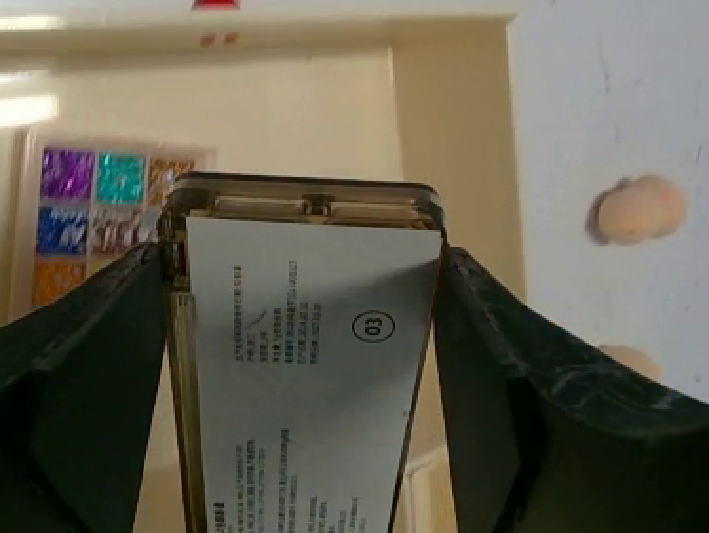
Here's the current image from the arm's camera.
Need depth of the flat rectangular palette at (305, 455) from the camera. (Unit: mm) Answer in JSON.

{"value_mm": 165}

